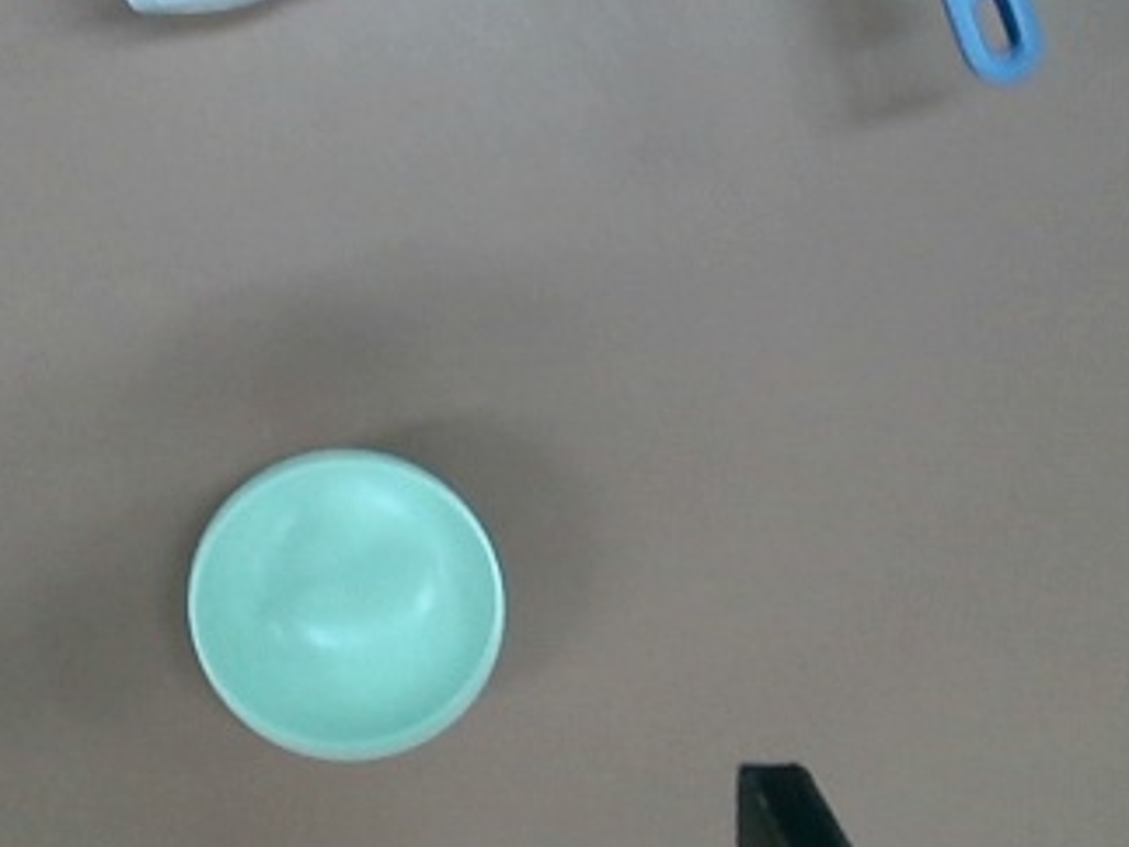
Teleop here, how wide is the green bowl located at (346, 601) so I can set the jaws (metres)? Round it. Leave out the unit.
0.14
